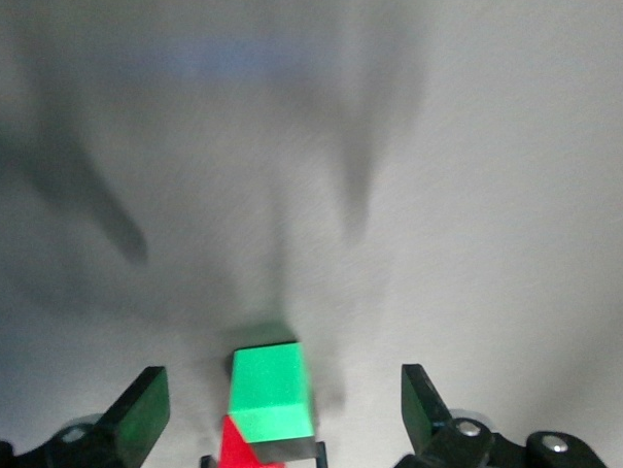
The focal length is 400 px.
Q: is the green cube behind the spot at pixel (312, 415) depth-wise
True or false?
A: false
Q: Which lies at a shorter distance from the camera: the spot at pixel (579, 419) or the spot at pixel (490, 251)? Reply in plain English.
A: For the spot at pixel (579, 419) versus the spot at pixel (490, 251), closer to the camera is the spot at pixel (490, 251).
